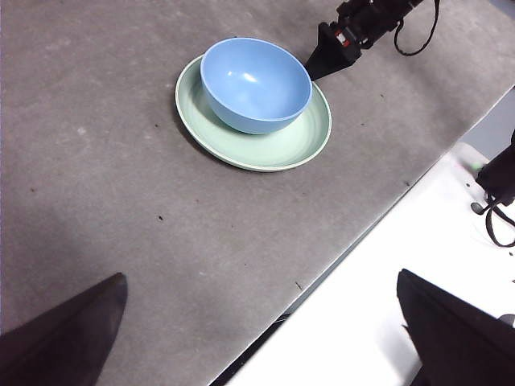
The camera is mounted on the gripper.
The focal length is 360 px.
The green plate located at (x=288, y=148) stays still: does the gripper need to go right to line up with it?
Yes
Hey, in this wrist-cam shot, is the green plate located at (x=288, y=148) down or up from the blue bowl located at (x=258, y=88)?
down
